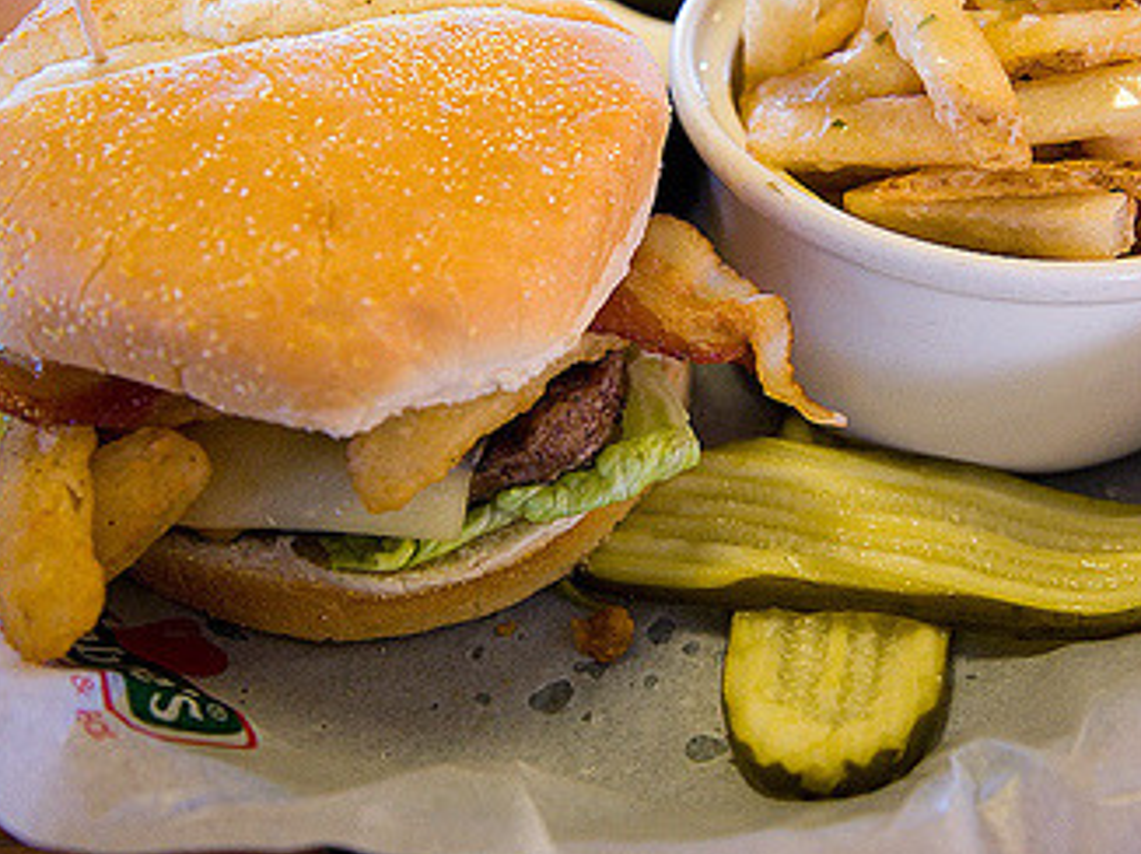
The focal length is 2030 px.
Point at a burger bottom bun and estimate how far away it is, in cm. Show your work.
Location: (369, 596)
Endpoints: (141, 582), (624, 516)
Span in the image = √((624 - 141)² + (582 - 516)²) = 487 px
Physical span ≈ 7.6 cm
Distance = focal length · physical span / span in the image = 2030 · 7.6 / 487 = 31.7 cm
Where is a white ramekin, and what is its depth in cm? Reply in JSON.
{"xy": [978, 309], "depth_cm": 33.3}
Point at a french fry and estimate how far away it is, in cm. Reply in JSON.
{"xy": [1034, 99], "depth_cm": 31.6}
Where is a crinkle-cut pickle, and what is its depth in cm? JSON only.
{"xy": [918, 544], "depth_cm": 32.8}
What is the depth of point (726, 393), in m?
0.376
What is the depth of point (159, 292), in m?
0.287
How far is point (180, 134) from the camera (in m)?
0.298
